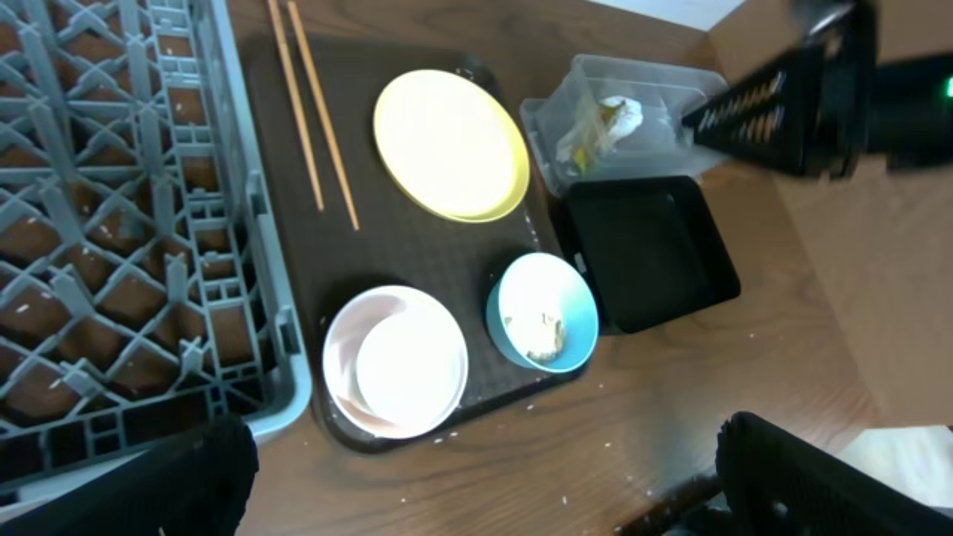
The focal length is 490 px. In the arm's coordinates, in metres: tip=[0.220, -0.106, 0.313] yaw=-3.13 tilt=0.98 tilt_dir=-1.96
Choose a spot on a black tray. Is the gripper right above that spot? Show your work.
Black tray: at (432, 253)
Where the gripper would land: (255, 469)
Error right in the picture ≈ 0.126 m
Error up in the picture ≈ 0.201 m
Picture right, in the arm's axes = (cos(yaw), sin(yaw)) = (cos(-3.13), sin(-3.13)) = (-1.000, -0.012)
Picture up, in the arm's axes = (-sin(yaw), cos(yaw)) = (0.012, -1.000)
Move = error right × picture right + error up × picture up = 0.126 × (-1.000, -0.012) + 0.201 × (0.012, -1.000) = (-0.124, -0.203) m
Goal = tip + move = (0.220, -0.106) + (-0.124, -0.203) = (0.096, -0.309) m
Length of the move = √((-0.124)² + (-0.203)²) = 0.238 m
Lined up (within 0.02 m)? 0.238 ≥ 0.02, so no
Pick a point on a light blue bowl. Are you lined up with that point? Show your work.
Light blue bowl: at (541, 280)
Where the gripper would land: (255, 469)
Error right in the picture ≈ 0.242 m
Error up in the picture ≈ 0.189 m
Picture right, in the arm's axes = (cos(yaw), sin(yaw)) = (cos(-3.13), sin(-3.13)) = (-1.000, -0.012)
Picture up, in the arm's axes = (-sin(yaw), cos(yaw)) = (0.012, -1.000)
Move = error right × picture right + error up × picture up = 0.242 × (-1.000, -0.012) + 0.189 × (0.012, -1.000) = (-0.240, -0.192) m
Goal = tip + move = (0.220, -0.106) + (-0.240, -0.192) = (-0.020, -0.298) m
Length of the move = √((-0.240)² + (-0.192)²) = 0.307 m
Lined up (within 0.02 m)? 0.307 ≥ 0.02, so no
